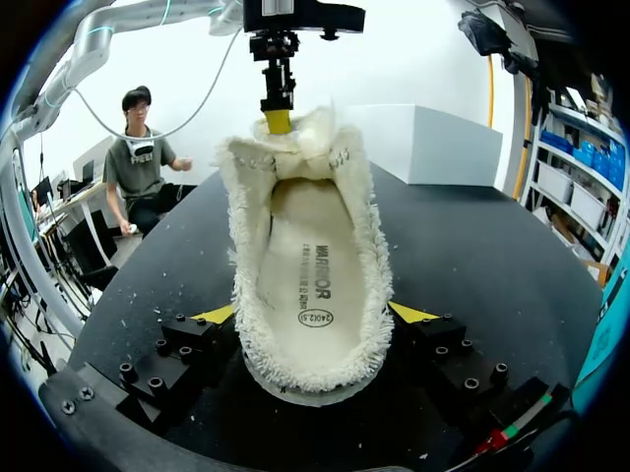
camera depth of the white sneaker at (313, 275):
12.5cm.
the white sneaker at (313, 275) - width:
7.2cm.
